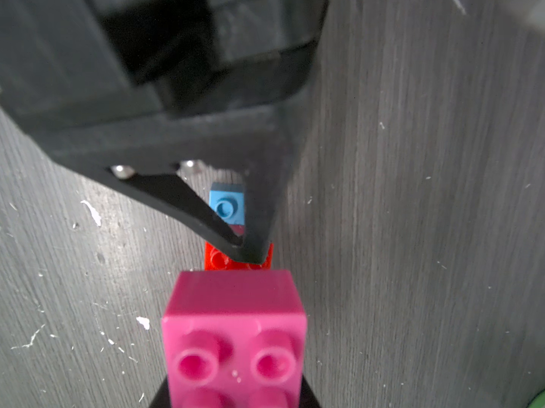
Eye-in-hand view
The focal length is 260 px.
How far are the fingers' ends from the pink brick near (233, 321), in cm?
4.9 cm
